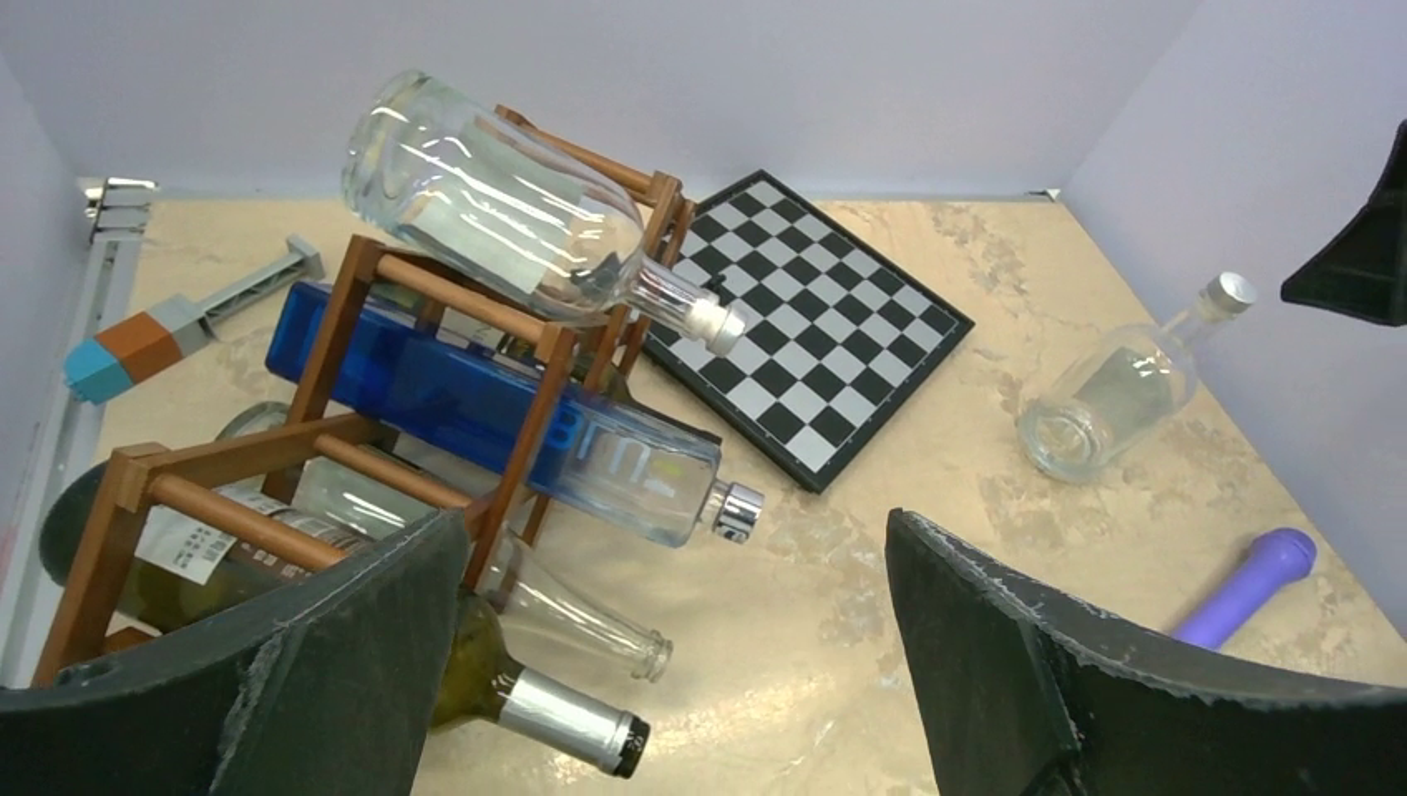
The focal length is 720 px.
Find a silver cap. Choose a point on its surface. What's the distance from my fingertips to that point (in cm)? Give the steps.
Where the fingertips would meet: pixel (676, 521), depth ~ 14.8 cm
Silver cap: pixel (740, 509), depth ~ 42.7 cm
Ahead = object depth - fingertip depth = 42.7 - 14.8 = 27.9 cm
Right of the fingertips ~ 2.4 cm
Down from the fingertips ~ 3.9 cm
Straight-line distance = sqrt(ahead**2 + right**2 + down**2) = sqrt(27.9**2 + 2.4**2 + 3.9**2) = 28.3 cm
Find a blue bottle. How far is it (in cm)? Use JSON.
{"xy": [623, 465], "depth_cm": 41.9}
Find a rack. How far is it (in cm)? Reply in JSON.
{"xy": [153, 476], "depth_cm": 27.9}
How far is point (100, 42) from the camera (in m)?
0.579
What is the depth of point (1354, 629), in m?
0.689
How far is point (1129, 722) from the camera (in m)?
0.063
